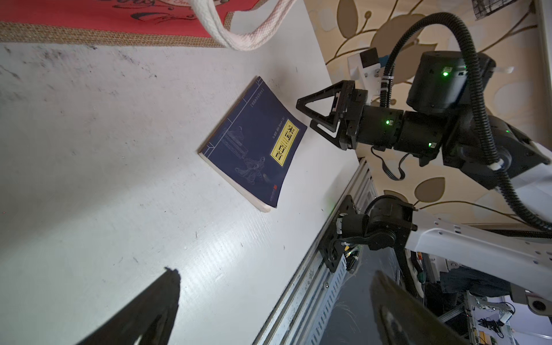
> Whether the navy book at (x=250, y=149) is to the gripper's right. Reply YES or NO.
NO
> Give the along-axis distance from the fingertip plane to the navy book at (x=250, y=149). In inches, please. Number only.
8.5
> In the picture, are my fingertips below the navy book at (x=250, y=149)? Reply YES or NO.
YES
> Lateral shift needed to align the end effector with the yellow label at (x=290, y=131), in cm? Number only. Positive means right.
+2.8
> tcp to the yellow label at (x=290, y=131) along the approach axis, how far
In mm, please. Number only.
298
